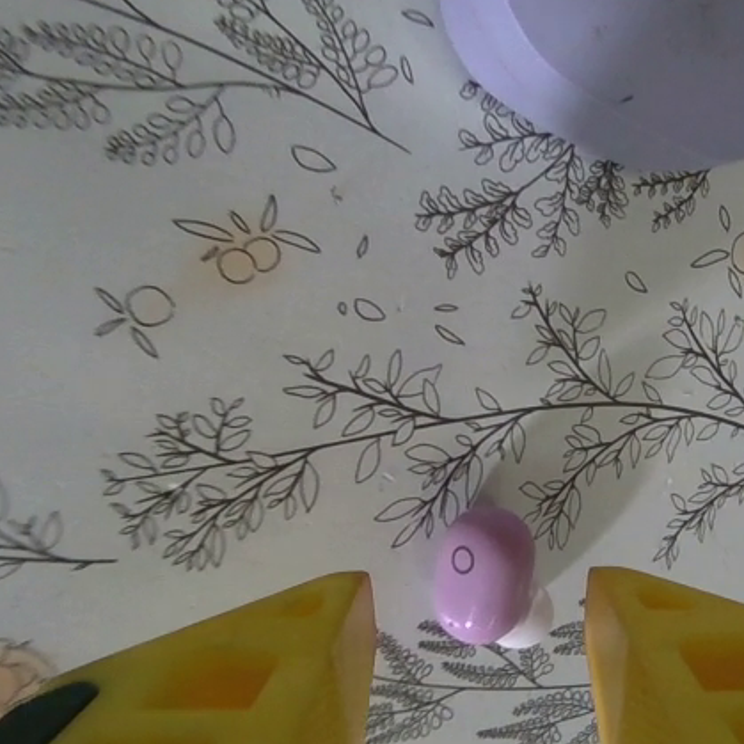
Please tell me the depth of the lilac earbud at 490,601 as seen from the camera. I need it in cm.
Answer:
10.8 centimeters
the lilac earbud at 490,601, width
I need it in cm.
Answer:
1.6 centimeters
